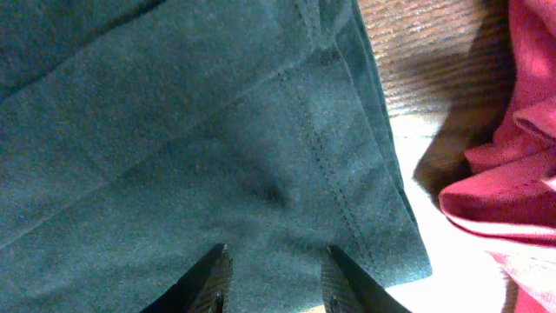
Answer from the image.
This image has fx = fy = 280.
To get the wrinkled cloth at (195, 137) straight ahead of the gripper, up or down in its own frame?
Up.

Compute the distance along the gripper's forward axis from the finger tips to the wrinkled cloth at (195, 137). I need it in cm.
4.2 cm.

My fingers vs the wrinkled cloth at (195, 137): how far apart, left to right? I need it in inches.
1.4 in to the left.

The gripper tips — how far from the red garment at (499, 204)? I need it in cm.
8.3 cm.

